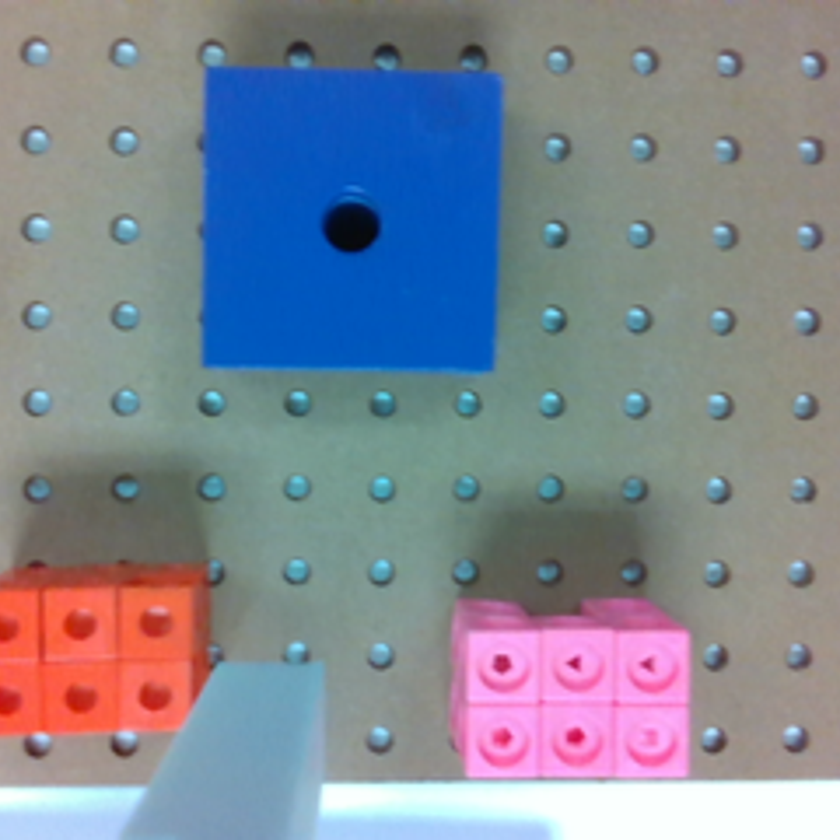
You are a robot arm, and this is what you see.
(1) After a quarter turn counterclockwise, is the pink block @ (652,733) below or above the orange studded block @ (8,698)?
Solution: above
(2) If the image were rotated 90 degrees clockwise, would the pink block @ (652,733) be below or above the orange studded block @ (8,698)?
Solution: below
